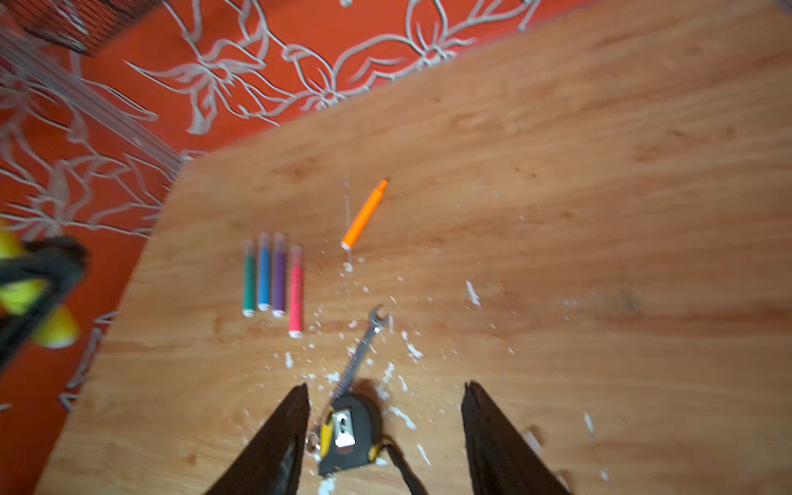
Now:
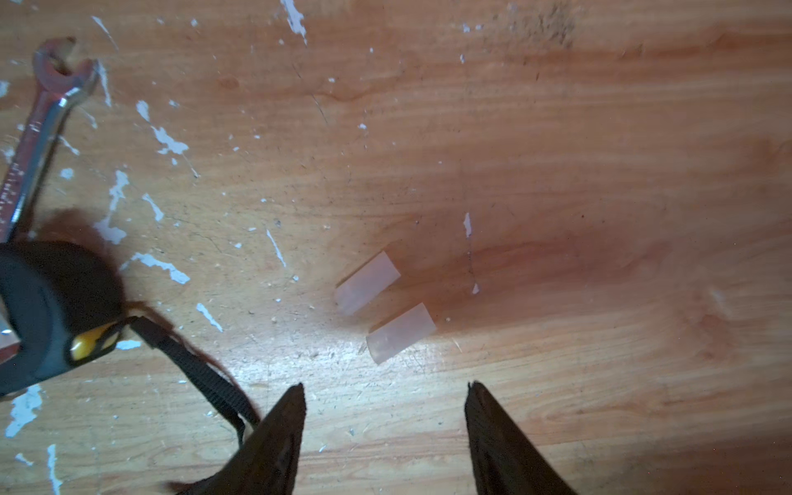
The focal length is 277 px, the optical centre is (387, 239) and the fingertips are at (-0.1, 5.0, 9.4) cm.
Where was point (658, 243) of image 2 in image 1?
out of view
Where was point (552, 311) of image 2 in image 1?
out of view
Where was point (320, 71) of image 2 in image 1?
[486, 321]
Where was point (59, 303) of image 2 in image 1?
[370, 426]
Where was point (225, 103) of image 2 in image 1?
[440, 334]
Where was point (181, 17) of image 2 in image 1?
[425, 297]
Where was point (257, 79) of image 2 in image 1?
[455, 324]
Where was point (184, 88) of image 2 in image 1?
[423, 326]
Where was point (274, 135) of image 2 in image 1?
[462, 351]
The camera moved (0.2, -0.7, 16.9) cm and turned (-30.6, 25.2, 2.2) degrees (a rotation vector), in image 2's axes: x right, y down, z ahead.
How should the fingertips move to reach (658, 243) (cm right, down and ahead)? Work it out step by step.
Match in image 1: out of view, so can't triangulate
Depth by eye ≈ 15.2 cm
Right of the camera = (x - centre x) × depth / focal length = (658 - 387) × 15.2 / 277 = 14.9 cm
Down from the camera = (y - centre y) × depth / focal length = (243 - 239) × 15.2 / 277 = 0.2 cm
Offset = (right, down, depth) - fingertips = (14.9, 0.2, 15.2) - (-0.1, 5.0, 9.4) = (15.0, -4.8, 5.8) cm
Between the fingers? no
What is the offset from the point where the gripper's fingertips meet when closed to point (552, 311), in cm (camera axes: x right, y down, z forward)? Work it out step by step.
Match in image 1: out of view, so can't triangulate
Depth by eye ≈ 15.4 cm
Right of the camera ≈ 9.2 cm
Down from the camera ≈ 3.7 cm
Offset = (right, down, depth) - fingertips = (9.2, 3.7, 15.4) - (-0.1, 5.0, 9.4) = (9.3, -1.3, 6.0) cm
Between the fingers? no
